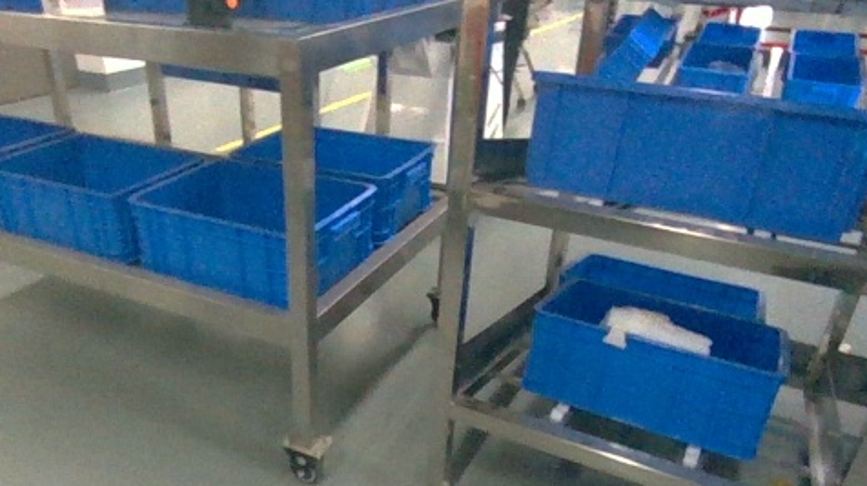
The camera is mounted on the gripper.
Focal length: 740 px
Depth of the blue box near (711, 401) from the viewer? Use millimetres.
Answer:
~1250mm.
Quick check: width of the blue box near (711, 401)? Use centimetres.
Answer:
~41.0cm.
